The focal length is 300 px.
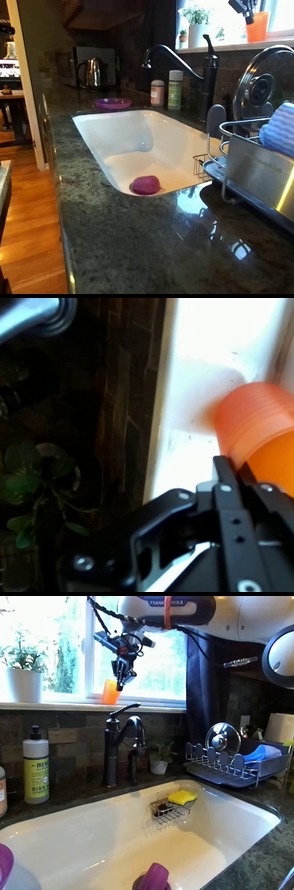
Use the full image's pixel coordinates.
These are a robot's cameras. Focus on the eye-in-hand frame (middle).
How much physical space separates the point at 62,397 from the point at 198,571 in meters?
0.410

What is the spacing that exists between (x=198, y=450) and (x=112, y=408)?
195mm

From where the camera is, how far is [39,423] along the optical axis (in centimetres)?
46.0

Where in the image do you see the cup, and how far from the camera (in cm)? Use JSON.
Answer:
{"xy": [257, 406], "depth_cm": 17.1}

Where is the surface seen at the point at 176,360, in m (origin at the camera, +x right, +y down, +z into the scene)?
(0.019, -0.054, 0.192)

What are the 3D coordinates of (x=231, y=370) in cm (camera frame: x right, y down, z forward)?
(6.0, -5.3, 20.8)

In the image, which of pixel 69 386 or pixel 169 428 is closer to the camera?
pixel 169 428

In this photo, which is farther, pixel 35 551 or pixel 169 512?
pixel 35 551

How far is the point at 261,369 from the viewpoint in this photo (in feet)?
0.709

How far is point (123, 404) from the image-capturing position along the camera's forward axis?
1.154 feet

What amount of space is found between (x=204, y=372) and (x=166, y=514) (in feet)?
0.406

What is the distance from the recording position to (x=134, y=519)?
10.7cm

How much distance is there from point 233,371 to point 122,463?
0.203 m

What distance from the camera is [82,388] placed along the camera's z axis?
0.459 m

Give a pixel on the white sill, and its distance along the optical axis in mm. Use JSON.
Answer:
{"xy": [191, 449], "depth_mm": 228}

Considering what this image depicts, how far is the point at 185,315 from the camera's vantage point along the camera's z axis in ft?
0.588

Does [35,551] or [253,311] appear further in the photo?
[35,551]

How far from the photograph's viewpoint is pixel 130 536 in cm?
9.7

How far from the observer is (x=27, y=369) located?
34.8 cm
